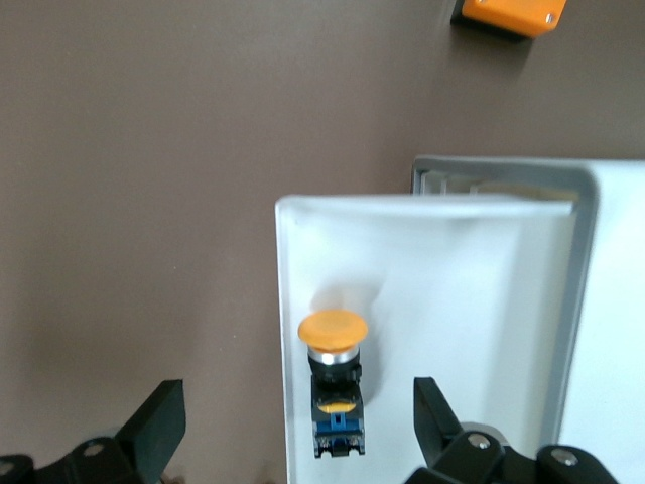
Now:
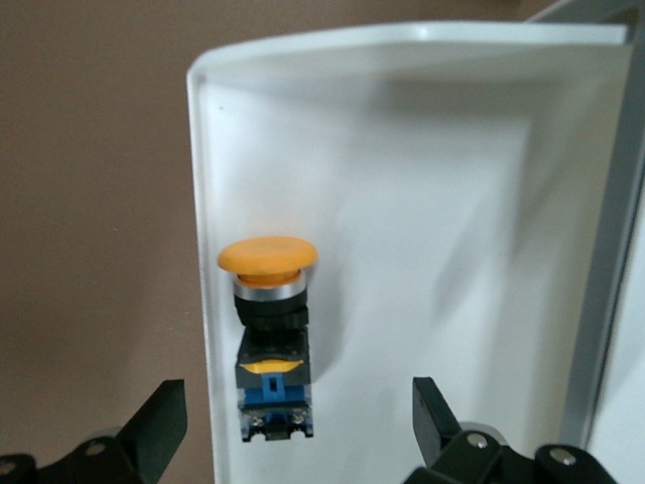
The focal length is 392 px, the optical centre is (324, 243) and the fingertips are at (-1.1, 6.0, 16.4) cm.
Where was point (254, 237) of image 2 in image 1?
[321, 311]
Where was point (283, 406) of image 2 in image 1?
[344, 433]
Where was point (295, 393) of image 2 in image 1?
[353, 424]
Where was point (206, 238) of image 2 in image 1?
[286, 312]
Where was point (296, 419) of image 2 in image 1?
[352, 442]
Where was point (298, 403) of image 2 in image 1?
[355, 431]
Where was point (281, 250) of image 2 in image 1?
[343, 327]
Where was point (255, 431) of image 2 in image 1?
[323, 450]
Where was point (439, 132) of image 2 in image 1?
[452, 238]
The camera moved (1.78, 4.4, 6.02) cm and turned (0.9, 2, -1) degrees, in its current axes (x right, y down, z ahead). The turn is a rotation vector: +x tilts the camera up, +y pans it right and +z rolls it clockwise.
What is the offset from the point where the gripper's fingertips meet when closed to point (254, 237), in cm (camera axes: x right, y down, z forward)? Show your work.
Match in image 1: (321, 311)
Lens distortion: small
Without the rotation = (321, 311) rotated by (-0.9, -2, 1) degrees = (306, 317)
Shift in y = 317 - 237 = 80 px
Pixels from centre = 317 - 243 = 74 px
Depth = (focal length * move down - pixels from centre * move ahead) / shift = (392 * 4.4 - 74 * 6.02) / 80 = (1724.8 - 445.48) / 80 = 1279.32 / 80 = 16.0 cm
Right of the camera = (x - centre x) * depth / focal length = (254 - 324) * 16.0 / 392 = -2.9 cm
Down from the camera = (y - centre y) * depth / focal length = (237 - 243) * 16.0 / 392 = -0.2 cm
Offset = (right, down, depth) - fingertips = (-2.9, -0.2, 16.0) - (-1.1, 6.0, 16.4) = (-1.8, -6.2, -0.4) cm
Between the fingers? no
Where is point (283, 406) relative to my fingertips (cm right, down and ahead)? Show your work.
Match in image 1: (344, 433)
Lens distortion: small
Without the rotation = (344, 433) rotated by (-0.9, -2, 1) degrees = (327, 441)
Shift in x = 327 - 283 = 44 px
Pixels from centre = 327 - 324 = 3 px
Depth = (focal length * move right - pixels from centre * move ahead) / shift = (392 * 1.78 - 3 * 6.02) / 44 = (697.76 - 18.06) / 44 = 679.7 / 44 = 15.4 cm
Right of the camera = (x - centre x) * depth / focal length = (283 - 324) * 15.4 / 392 = -1.6 cm
Down from the camera = (y - centre y) * depth / focal length = (406 - 243) * 15.4 / 392 = 6.4 cm
Offset = (right, down, depth) - fingertips = (-1.6, 6.4, 15.4) - (-1.1, 6.0, 16.4) = (-0.5, 0.4, -1.0) cm
Between the fingers? yes
